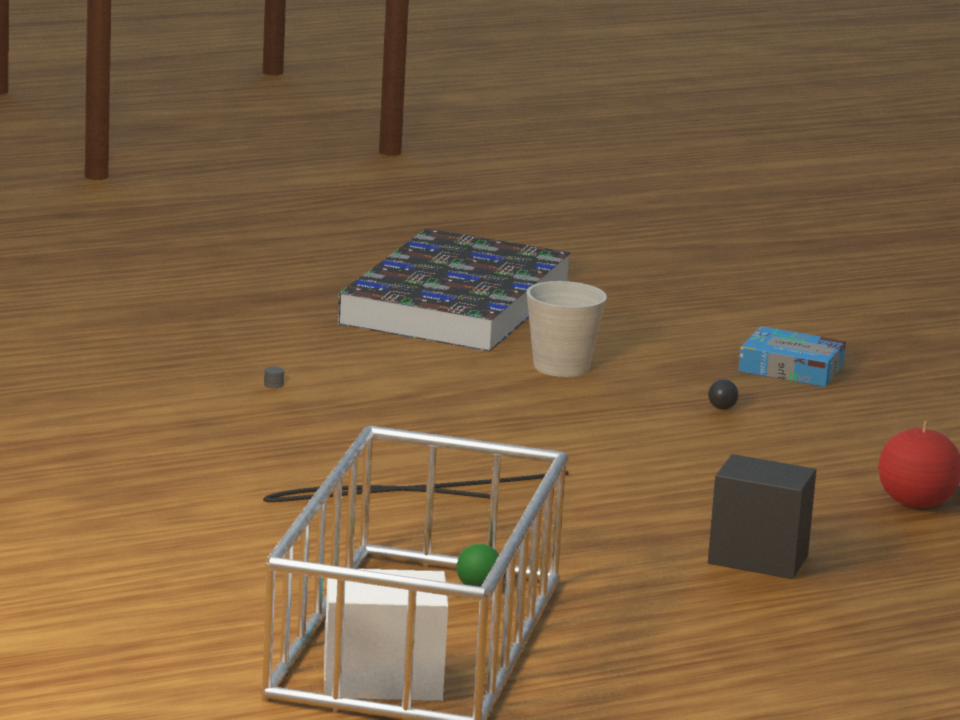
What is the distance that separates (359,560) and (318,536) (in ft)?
0.46

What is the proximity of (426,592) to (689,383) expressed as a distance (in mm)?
845

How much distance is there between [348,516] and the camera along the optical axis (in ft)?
8.96

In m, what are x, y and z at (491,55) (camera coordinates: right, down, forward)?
(0.016, -0.419, 4.429)

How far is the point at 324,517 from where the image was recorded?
262.9 centimetres

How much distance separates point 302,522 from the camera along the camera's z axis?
2.56m

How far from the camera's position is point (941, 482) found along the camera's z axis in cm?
294.1

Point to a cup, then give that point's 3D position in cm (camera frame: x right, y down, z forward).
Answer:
[564, 326], at (8.5, -3.4, 322.4)

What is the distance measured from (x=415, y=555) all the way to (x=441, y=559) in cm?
2.3

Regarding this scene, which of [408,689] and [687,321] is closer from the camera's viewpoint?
[408,689]

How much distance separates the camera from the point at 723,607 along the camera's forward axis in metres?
2.74

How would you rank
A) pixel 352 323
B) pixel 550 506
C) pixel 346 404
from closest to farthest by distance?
pixel 550 506, pixel 346 404, pixel 352 323

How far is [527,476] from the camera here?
9.794ft

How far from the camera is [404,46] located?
3909 millimetres

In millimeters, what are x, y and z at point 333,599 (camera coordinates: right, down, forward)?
(-114, 187, 2513)

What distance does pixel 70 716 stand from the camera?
2.48m

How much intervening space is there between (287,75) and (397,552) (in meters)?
1.59

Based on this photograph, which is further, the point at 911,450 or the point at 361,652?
the point at 911,450
